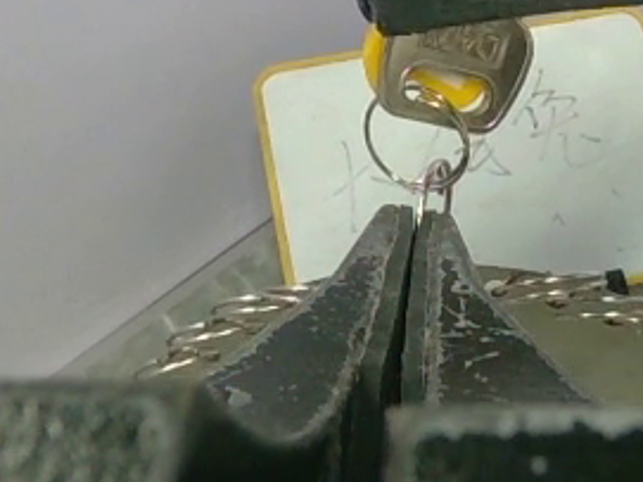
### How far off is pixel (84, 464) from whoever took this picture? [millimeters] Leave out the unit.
34

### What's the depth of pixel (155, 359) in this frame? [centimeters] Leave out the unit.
66.5

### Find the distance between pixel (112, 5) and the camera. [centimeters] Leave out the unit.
62.1

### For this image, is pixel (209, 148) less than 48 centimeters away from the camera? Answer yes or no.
No.

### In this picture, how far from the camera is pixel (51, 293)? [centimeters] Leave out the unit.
67.6

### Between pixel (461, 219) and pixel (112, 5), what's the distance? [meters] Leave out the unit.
0.270

